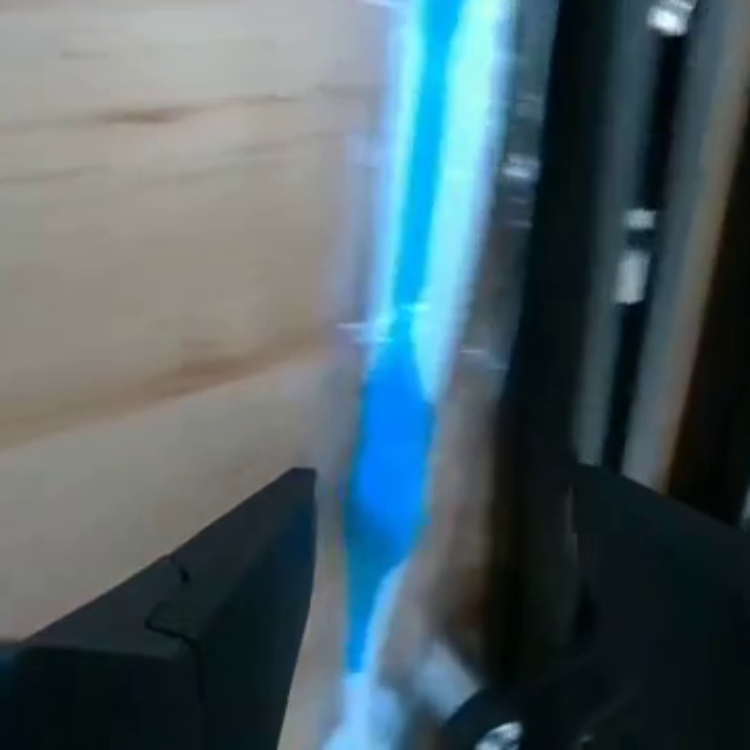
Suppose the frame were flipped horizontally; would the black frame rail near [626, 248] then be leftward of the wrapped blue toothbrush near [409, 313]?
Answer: yes
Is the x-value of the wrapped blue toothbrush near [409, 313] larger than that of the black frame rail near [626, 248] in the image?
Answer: no
